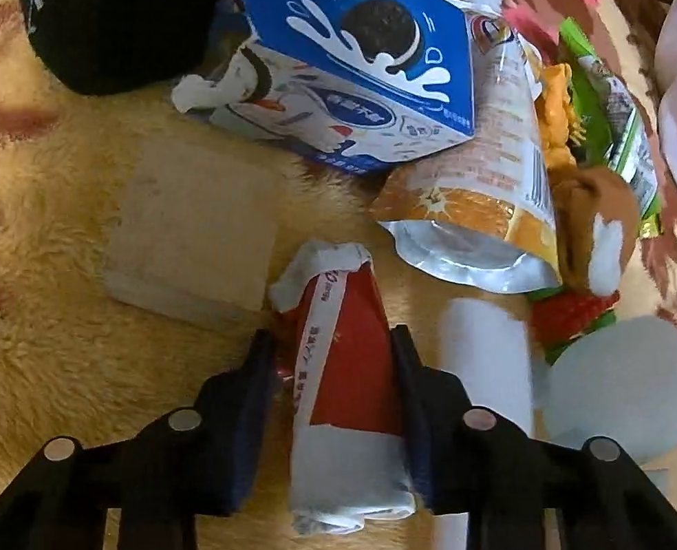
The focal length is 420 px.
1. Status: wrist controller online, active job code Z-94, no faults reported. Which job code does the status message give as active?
The active job code is Z-94.
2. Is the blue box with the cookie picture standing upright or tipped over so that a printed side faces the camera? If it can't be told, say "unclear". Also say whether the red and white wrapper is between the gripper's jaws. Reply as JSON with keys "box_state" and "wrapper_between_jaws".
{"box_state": "unclear", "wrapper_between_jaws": true}
3. What's the range from the camera to the point at (496, 177)? Round it. Use a full sentence.
The depth of the point at (496, 177) is 11 cm.
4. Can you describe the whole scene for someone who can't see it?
A black two-jawed gripper reaches over a fuzzy tan blanket, with a red and white wrapped item between its jaws. Around it lie a flat beige block, a blue and white box with a cookie picture, a shiny packet with orange printing, and several other small items on the right.
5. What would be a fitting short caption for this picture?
Gripper among snacks on a fuzzy blanket
